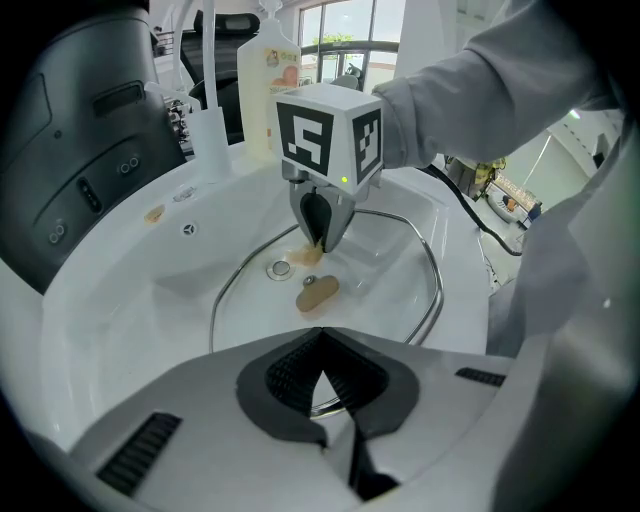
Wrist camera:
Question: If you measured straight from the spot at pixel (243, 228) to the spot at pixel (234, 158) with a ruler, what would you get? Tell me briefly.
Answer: It comes to 14.5cm.

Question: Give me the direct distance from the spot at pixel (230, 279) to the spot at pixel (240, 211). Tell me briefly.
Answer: 12.9cm

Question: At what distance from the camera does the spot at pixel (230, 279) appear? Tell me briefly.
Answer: Roughly 26.1cm.

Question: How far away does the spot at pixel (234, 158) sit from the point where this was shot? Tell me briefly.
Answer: Depth: 24.5cm.

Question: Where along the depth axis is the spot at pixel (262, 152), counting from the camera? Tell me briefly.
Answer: Approximately 23.9cm.

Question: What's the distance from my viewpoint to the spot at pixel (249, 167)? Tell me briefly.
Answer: Around 23.6cm.

